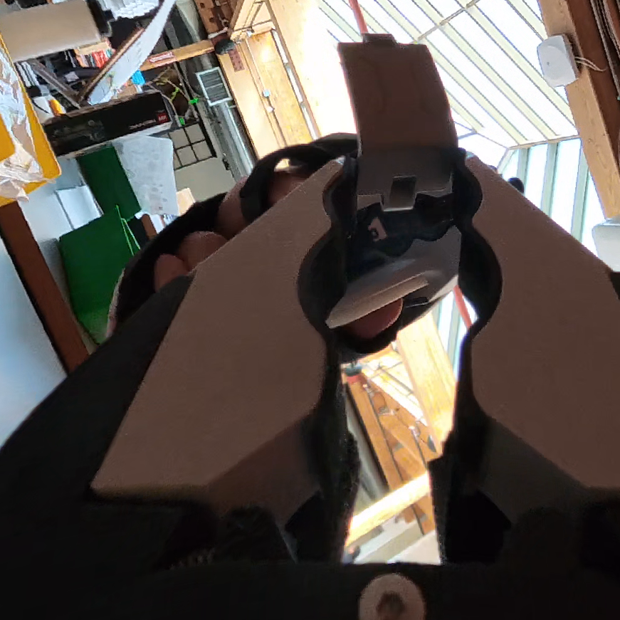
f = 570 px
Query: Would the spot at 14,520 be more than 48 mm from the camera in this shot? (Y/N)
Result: Y
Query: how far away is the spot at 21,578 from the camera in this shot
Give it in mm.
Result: I'd estimate 68 mm.
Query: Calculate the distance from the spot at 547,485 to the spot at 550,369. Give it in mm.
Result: approx 16 mm
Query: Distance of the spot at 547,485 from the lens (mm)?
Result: Depth: 66 mm.
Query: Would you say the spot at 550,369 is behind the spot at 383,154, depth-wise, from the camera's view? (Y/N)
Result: N
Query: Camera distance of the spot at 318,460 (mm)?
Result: 78 mm from the camera.
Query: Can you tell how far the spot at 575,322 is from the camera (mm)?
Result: 81 mm.
